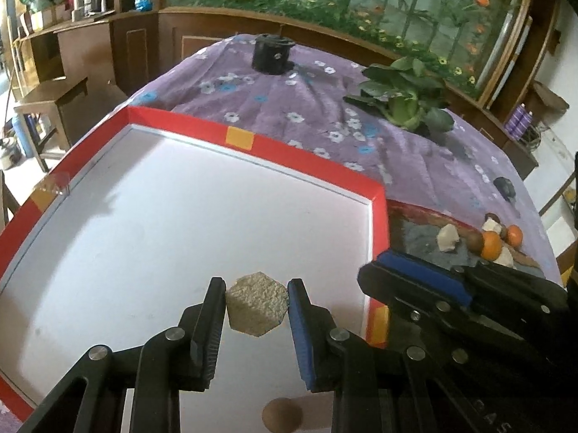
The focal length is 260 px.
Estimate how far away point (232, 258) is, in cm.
17.2
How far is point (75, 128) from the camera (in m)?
0.87
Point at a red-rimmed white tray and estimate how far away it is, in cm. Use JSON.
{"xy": [173, 200], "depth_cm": 19.1}
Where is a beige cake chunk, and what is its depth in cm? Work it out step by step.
Position in the image: (257, 302)
Edges: (252, 273), (263, 334)
Apparent span = √((263 - 252)² + (334 - 273)²) = 62 px
Physical span ≈ 2.8 cm
Depth = focal length × physical span / apparent span = 260 × 2.8 / 62 = 11.7 cm
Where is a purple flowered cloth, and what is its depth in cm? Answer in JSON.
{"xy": [447, 176], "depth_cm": 29.5}
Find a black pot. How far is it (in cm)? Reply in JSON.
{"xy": [271, 51], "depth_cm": 34.5}
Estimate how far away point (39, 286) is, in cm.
13.0
